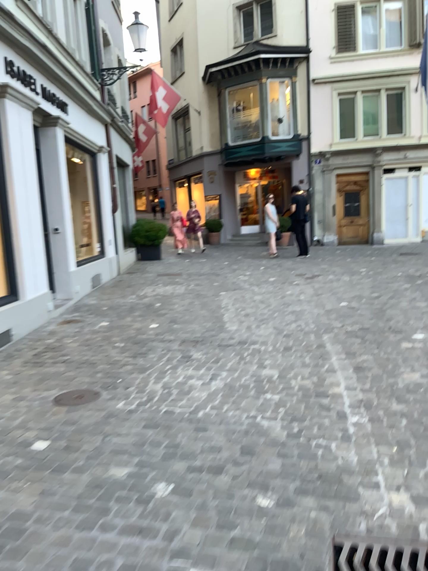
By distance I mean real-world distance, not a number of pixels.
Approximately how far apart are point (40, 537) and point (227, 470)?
0.91 metres

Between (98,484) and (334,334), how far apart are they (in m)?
3.11

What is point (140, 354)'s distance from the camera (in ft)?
14.2

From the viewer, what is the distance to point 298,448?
261 cm

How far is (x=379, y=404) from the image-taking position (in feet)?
10.2

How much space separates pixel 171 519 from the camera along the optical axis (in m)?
2.03

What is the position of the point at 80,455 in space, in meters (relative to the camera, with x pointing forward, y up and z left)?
(2.59, -0.96, 0.72)

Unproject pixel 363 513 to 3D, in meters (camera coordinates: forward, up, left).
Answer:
(2.05, -1.01, -0.65)

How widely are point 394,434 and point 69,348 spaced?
3050 mm

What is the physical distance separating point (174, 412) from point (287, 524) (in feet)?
4.12

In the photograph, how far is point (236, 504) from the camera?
2.13 metres

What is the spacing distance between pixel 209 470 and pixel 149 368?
1.65 meters

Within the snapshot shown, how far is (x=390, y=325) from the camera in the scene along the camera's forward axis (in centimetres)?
499

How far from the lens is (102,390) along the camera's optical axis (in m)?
3.50

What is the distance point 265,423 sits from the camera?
9.55 feet

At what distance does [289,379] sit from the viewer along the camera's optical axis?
364cm

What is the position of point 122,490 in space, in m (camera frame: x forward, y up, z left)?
(2.25, -1.00, 0.43)

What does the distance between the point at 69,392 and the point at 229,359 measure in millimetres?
1386
